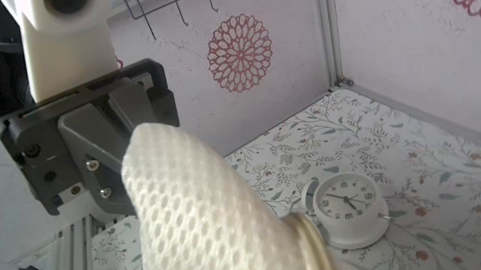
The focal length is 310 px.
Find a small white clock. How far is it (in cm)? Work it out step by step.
Pixel: (346, 205)
Endpoints: (331, 176), (369, 245)
Apparent size = √((369 - 331)² + (245 - 176)²) = 79 px
Actual size ≈ 12.0 cm
Depth = focal length · actual size / apparent size = 310 · 12.0 / 79 = 47.1 cm
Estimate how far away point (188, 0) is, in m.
0.66
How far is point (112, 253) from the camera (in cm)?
65.2
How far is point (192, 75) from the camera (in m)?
0.74
